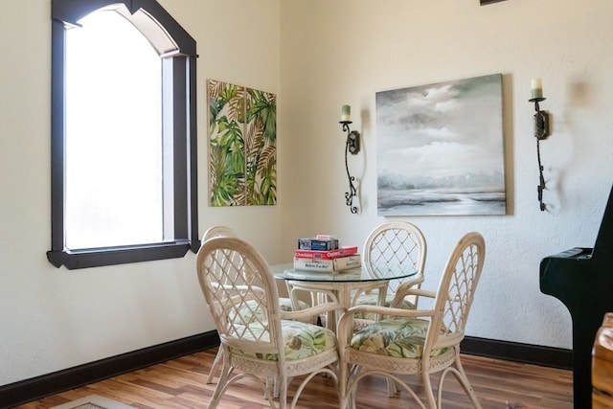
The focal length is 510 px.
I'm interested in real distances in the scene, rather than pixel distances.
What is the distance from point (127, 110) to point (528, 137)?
268 cm

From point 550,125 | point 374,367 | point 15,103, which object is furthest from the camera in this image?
point 550,125

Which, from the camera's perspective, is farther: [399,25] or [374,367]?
[399,25]

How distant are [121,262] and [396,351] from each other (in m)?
1.90

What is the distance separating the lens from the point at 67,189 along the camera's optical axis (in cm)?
307

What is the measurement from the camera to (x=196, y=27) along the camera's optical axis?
12.3 feet

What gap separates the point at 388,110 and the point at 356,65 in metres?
0.50

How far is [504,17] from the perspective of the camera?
3375mm

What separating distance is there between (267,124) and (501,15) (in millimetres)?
1975

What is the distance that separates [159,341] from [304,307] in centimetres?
113

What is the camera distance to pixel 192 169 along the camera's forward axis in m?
3.67

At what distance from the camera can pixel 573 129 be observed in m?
3.14

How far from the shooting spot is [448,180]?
3.55 meters

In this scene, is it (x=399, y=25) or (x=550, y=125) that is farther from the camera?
(x=399, y=25)

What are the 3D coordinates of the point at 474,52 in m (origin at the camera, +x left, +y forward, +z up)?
(-1.16, 3.48, 1.05)

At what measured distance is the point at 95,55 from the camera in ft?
10.7

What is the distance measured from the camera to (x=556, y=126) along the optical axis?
3184 millimetres

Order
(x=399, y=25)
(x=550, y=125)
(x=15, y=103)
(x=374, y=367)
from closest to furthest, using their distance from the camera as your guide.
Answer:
(x=374, y=367), (x=15, y=103), (x=550, y=125), (x=399, y=25)

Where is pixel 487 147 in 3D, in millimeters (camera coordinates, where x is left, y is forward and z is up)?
(-1213, 3402, 380)

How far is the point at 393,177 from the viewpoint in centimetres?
379

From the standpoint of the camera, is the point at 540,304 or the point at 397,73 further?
the point at 397,73

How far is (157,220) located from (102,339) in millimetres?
929

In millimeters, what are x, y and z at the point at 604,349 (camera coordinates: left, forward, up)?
(-448, 760, -217)
